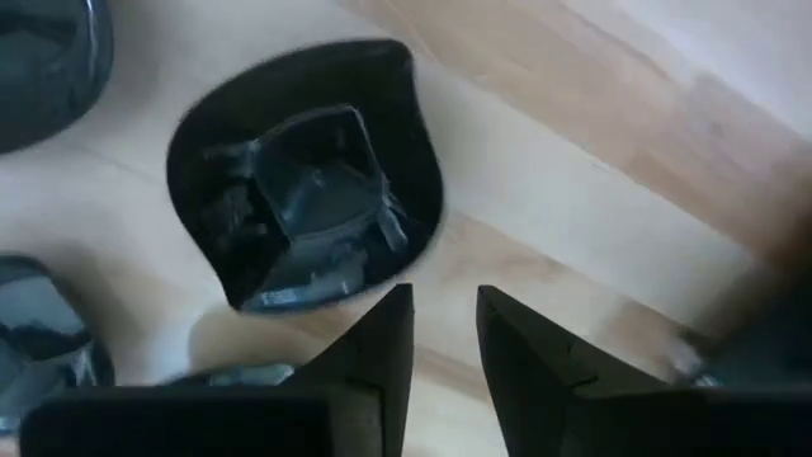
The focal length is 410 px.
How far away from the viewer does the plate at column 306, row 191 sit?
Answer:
127 mm, roughly.
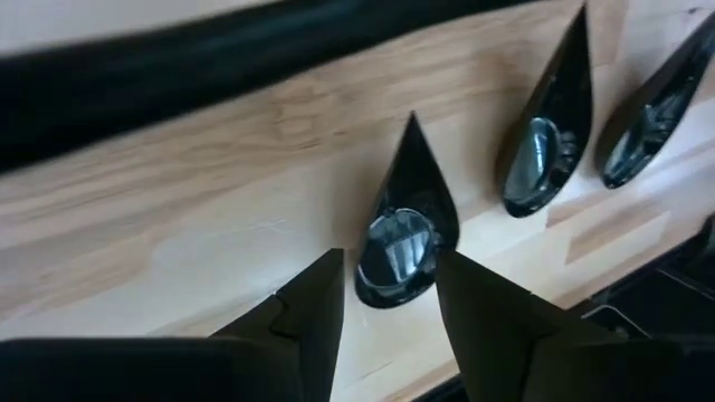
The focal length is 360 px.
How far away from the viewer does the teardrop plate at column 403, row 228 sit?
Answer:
139 mm, roughly.
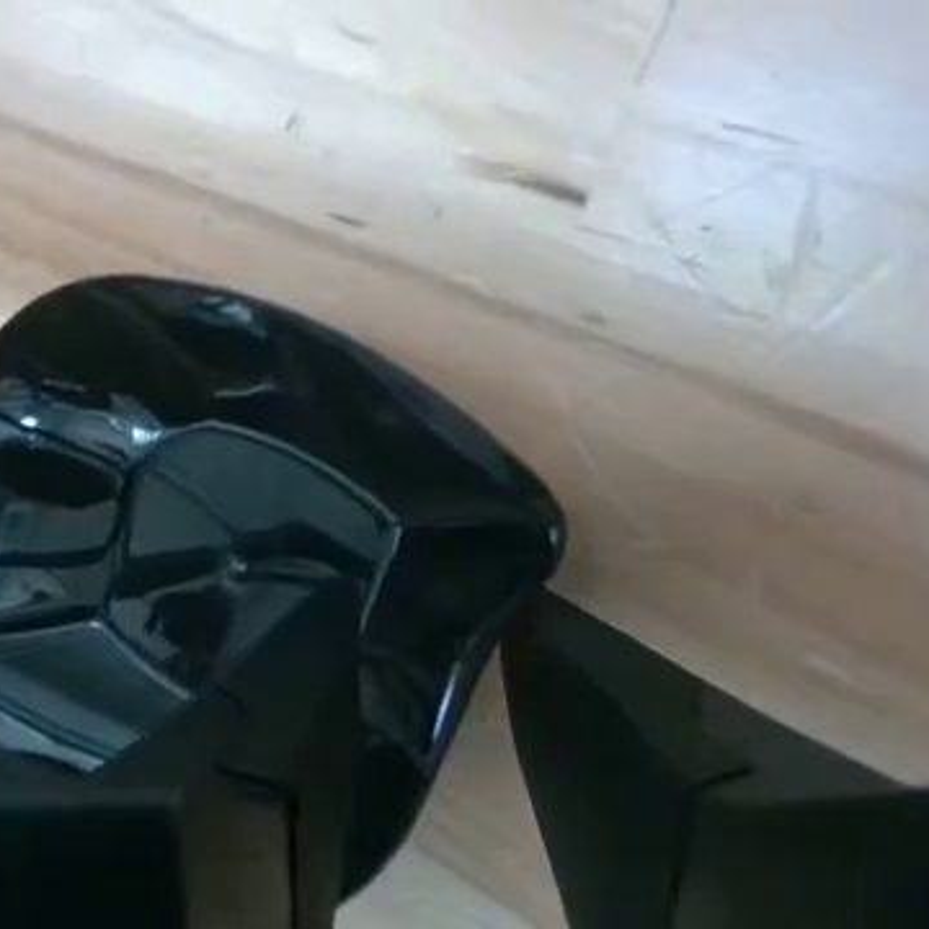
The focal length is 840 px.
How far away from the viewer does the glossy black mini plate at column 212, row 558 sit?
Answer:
110 mm, roughly.
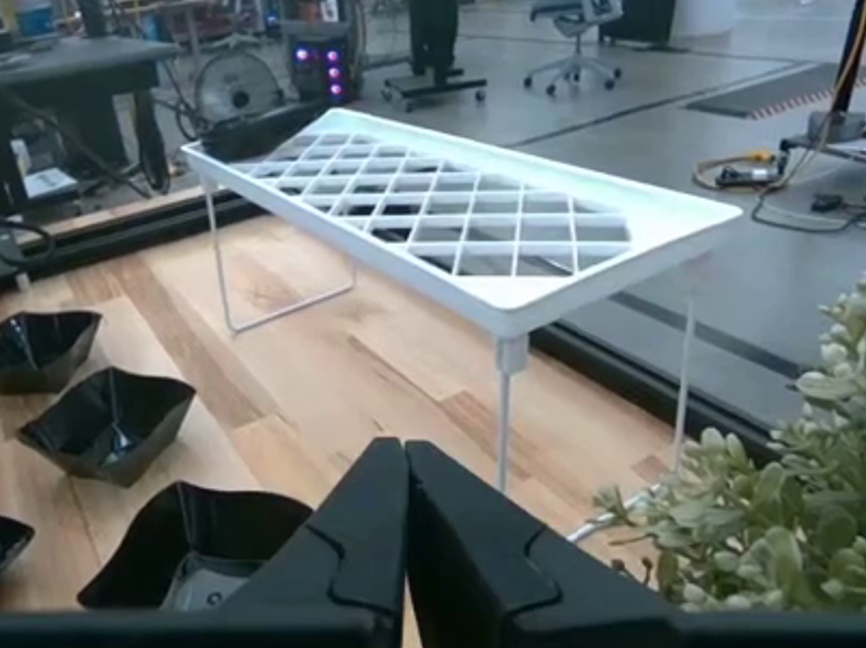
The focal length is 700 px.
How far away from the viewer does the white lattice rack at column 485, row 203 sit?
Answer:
363 mm, roughly.
